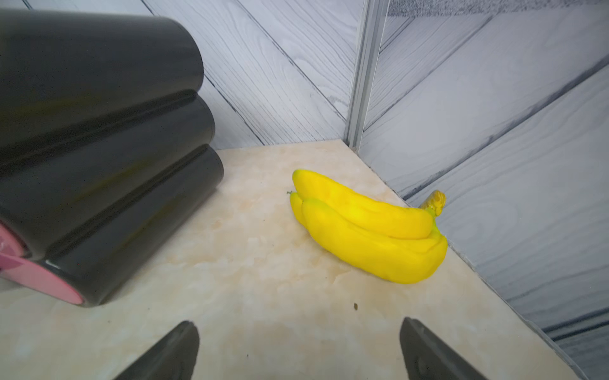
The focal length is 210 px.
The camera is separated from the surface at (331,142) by 45.9 centimetres.
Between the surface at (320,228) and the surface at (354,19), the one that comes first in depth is the surface at (320,228).
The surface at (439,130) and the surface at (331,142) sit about 20.0 centimetres from each other.
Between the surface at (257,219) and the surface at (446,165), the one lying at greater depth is the surface at (446,165).
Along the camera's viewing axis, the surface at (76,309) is 17.6 centimetres out.
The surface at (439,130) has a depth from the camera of 31.6 centimetres.
